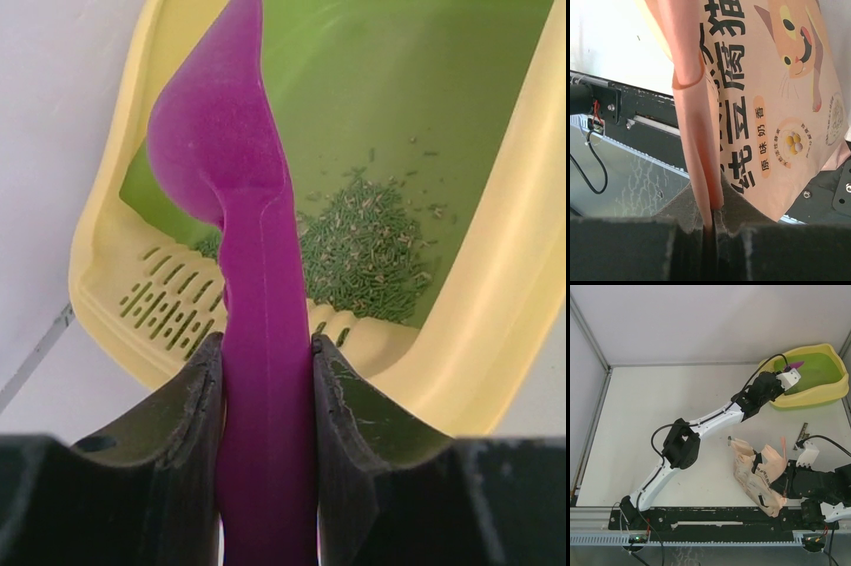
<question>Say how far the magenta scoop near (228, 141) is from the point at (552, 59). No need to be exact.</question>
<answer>roughly 12 centimetres</answer>
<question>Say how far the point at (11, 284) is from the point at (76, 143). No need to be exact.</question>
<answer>roughly 12 centimetres</answer>
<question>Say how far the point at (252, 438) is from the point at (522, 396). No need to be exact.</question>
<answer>roughly 20 centimetres</answer>
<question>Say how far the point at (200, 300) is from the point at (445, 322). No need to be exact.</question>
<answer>roughly 13 centimetres</answer>
